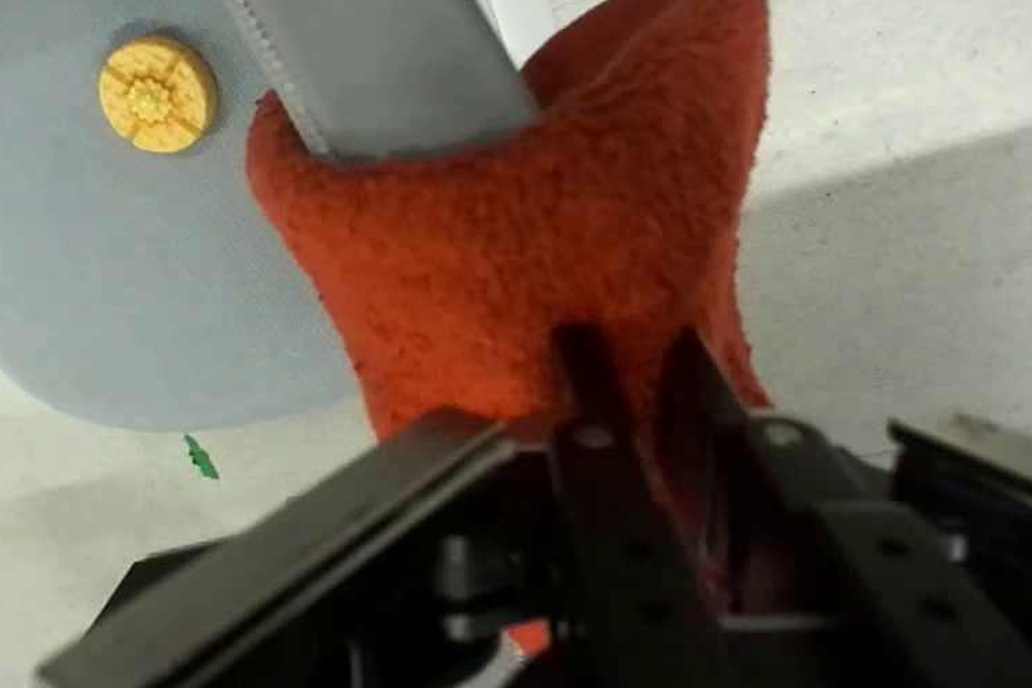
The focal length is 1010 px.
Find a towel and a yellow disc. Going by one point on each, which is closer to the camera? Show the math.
Towel: pixel (506, 250), depth ≈ 14.7 cm
Yellow disc: pixel (157, 94), depth ≈ 63.6 cm
Compare the depths: 14.7 < 63.6
Closer to the camera: towel
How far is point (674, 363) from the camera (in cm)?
15.2
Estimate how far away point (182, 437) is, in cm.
141.6
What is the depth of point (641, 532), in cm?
9.9
